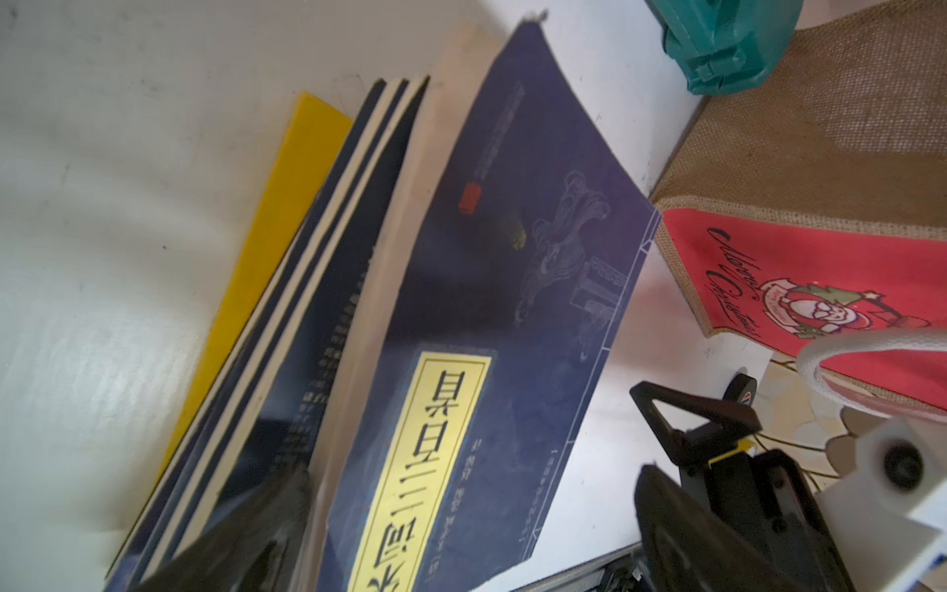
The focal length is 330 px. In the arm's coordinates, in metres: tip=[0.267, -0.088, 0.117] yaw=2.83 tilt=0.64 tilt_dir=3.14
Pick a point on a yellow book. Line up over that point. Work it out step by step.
Yellow book: at (287, 205)
Where the gripper would land: (435, 437)
Offset right in the picture ≈ -0.026 m
Offset up in the picture ≈ 0.070 m
Picture right, in the arm's axes = (cos(yaw), sin(yaw)) = (cos(2.83), sin(2.83)) = (-0.952, 0.307)
Picture up, in the arm's axes = (-sin(yaw), cos(yaw)) = (-0.307, -0.952)
Move = offset right × picture right + offset up × picture up = -0.026 × (-0.952, 0.307) + 0.070 × (-0.307, -0.952) = (0.003, -0.075) m
Target = tip + move = (0.267, -0.088) + (0.003, -0.075) = (0.270, -0.163) m
Length of the move = √(0.003² + (-0.075)²) = 0.075 m
Lined up already (within 0.02 m)? 0.075 ≥ 0.02, so no
